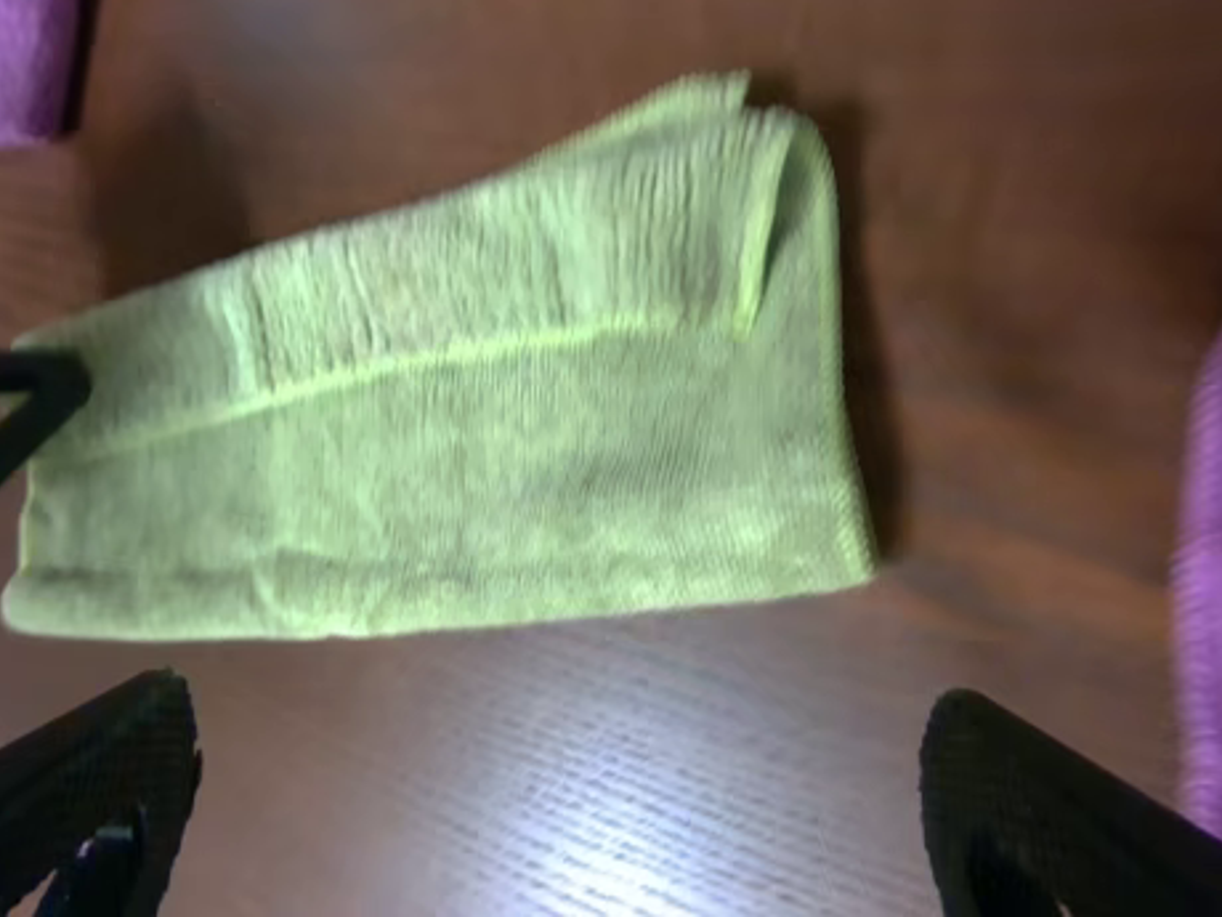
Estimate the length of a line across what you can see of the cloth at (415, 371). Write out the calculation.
True span ≈ 11.9 cm
Edges: (399, 212), (441, 627)
Span in pixels = √((441 - 399)² + (627 - 212)²) = 417 px
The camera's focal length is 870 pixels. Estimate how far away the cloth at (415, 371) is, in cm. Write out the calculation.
Depth = focal length · true span / span in pixels = 870 · 11.9 / 417 = 24.8 cm
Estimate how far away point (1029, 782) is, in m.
0.075
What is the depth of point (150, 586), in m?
0.295
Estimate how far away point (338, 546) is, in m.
0.256
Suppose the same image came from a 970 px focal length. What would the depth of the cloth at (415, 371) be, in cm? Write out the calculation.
Depth = focal length · true span / span in pixels = 970 · 11.9 / 417 = 27.7 cm
